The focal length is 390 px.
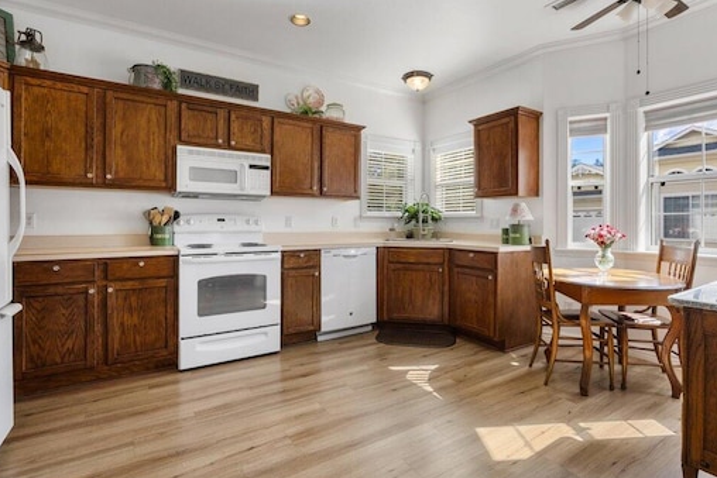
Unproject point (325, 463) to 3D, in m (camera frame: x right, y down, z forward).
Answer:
(-0.16, 1.10, 1.96)

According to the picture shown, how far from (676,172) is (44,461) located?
15.6 feet

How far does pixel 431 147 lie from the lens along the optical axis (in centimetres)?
515

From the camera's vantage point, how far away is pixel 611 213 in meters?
3.52

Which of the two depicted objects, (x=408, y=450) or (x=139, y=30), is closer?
(x=408, y=450)

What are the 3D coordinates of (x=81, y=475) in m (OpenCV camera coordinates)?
(-1.28, 1.10, 1.94)

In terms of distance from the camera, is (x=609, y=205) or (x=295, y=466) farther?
(x=609, y=205)

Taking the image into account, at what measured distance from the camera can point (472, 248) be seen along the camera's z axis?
370 centimetres

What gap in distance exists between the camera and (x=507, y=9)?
3.05 m

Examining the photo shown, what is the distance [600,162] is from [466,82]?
1.82m

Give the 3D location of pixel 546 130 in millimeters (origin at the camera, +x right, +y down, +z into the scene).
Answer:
(1886, -1087, 3736)

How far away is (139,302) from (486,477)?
8.85ft

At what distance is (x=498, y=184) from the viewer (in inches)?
153

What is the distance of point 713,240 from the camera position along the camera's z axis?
9.85ft

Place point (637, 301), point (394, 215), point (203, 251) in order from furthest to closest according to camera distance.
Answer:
1. point (394, 215)
2. point (203, 251)
3. point (637, 301)

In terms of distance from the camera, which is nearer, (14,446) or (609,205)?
(14,446)

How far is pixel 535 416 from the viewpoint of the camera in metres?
2.31

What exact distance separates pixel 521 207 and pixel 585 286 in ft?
4.29

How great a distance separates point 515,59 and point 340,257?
2769mm

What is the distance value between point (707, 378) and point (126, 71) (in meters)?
4.55

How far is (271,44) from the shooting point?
3.84m

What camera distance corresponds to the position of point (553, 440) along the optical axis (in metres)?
2.06

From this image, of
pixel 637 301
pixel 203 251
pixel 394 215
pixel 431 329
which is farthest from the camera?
pixel 394 215
